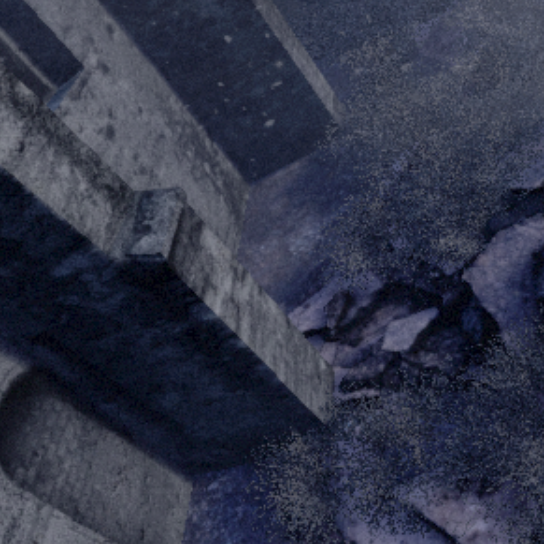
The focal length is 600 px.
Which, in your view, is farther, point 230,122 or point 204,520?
point 230,122

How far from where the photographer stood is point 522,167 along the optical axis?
4.89 m

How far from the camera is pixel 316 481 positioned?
13.9ft

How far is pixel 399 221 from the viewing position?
5336mm

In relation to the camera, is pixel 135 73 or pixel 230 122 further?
pixel 230 122

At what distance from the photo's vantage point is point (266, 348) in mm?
4018

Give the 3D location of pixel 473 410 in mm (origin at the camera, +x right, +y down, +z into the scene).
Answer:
(1231, 860, 3742)

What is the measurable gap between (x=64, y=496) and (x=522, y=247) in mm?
3565

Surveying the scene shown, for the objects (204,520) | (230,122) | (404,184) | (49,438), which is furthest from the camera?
(230,122)

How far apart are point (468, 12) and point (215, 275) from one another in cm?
506

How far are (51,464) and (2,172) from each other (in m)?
2.09

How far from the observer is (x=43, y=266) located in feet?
11.3

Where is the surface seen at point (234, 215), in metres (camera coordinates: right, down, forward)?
(-0.49, -0.68, 7.49)

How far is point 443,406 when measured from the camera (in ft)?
13.1

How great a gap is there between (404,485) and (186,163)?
4.49 metres

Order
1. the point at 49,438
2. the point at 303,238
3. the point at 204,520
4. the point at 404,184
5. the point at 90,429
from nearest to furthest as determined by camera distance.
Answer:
the point at 49,438, the point at 90,429, the point at 204,520, the point at 404,184, the point at 303,238

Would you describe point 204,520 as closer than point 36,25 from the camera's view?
Yes

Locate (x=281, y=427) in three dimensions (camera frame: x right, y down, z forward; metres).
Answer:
(0.06, 1.17, 4.46)

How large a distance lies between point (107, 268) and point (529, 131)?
355 cm

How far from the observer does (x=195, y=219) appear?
3821 millimetres

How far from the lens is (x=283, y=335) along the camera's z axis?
14.1 ft

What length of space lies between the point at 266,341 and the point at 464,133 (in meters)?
2.85

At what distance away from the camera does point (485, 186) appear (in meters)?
4.80
